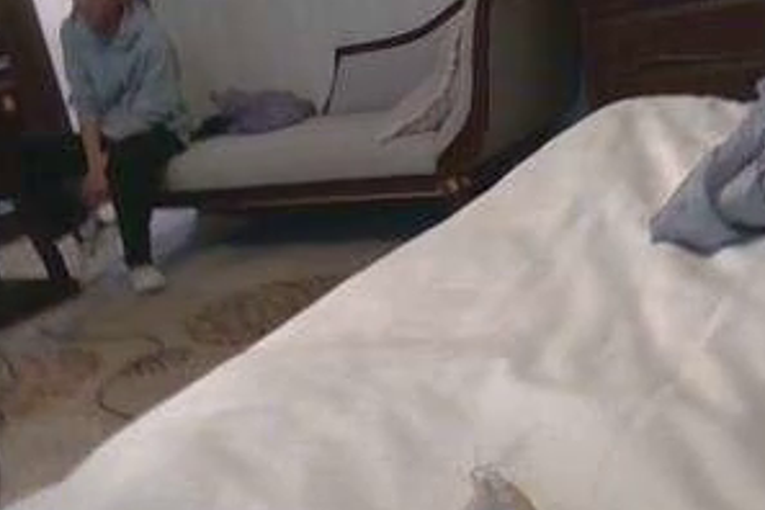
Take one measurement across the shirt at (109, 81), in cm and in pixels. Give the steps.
True span ≈ 39.7 cm
Edge pixels: (71, 90), (179, 67)
Span in the image = √((179 − 71)² + (90 − 67)²) = 110 px
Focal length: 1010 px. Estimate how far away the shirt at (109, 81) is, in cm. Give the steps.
Distance from the camera = focal length × true span ÷ span in the image = 1010 × 39.7 ÷ 110 = 364.5 cm
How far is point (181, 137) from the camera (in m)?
3.79
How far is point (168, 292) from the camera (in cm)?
349.5
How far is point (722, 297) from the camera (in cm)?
76.8
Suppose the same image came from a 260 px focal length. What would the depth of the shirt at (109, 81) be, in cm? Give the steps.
Distance from the camera = focal length × true span ÷ span in the image = 260 × 39.7 ÷ 110 = 93.8 cm
